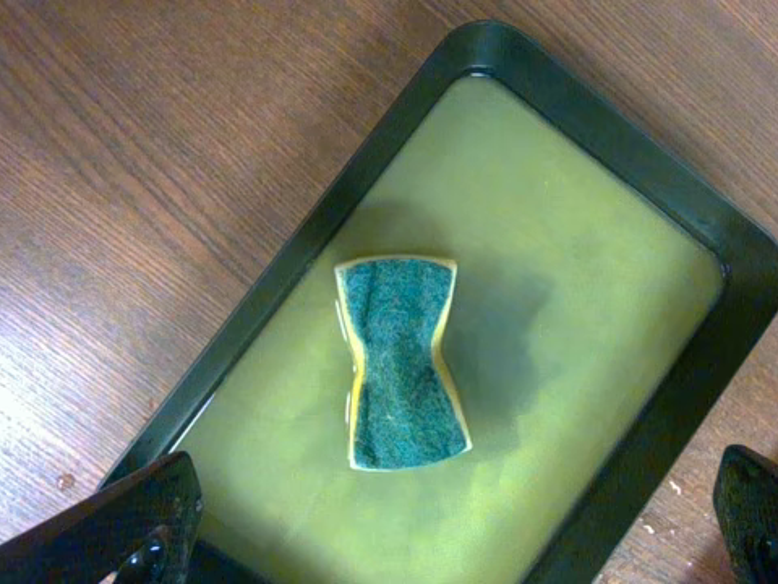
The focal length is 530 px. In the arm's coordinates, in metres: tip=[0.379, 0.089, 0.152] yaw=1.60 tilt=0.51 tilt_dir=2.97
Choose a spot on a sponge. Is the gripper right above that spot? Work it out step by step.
Sponge: pixel (407, 427)
Going straight down, the gripper lands at: (425, 382)
Offset right in the image ~ -0.008 m
Offset up in the image ~ -0.018 m
Image right, in the arm's axes = (cos(yaw), sin(yaw)) = (cos(1.60), sin(1.60)) = (-0.029, 1.000)
Image up, in the arm's axes = (-sin(yaw), cos(yaw)) = (-1.000, -0.029)
Move = offset right * image right + offset up * image up = -0.008 * (-0.029, 1.000) + (-0.018) * (-1.000, -0.029) = (0.018, -0.007) m
Target = tip + move = (0.379, 0.089) + (0.018, -0.007) = (0.397, 0.082) m
Length of the move = sqrt(0.018**2 + (-0.007)**2) = 0.019 m
Lined up (within 0.02 m)? 0.019 < 0.02, so yes
